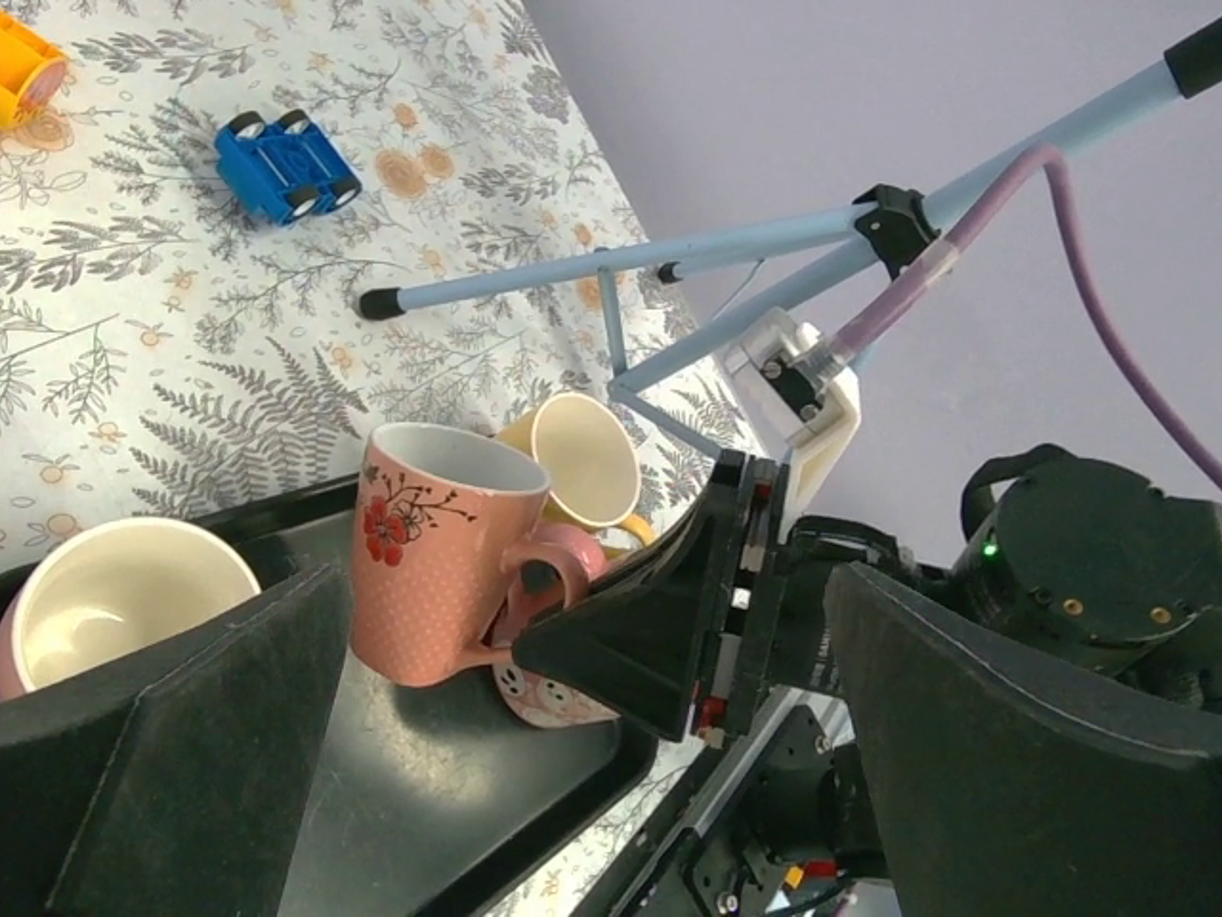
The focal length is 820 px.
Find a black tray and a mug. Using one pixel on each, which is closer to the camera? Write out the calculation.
Black tray: pixel (457, 791), depth: about 46.0 cm
Mug: pixel (451, 488), depth: about 32.1 cm
Depths: 32.1 < 46.0
Closer to the camera: mug
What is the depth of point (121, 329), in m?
0.418
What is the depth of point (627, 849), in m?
0.530
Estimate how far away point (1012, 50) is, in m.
0.610
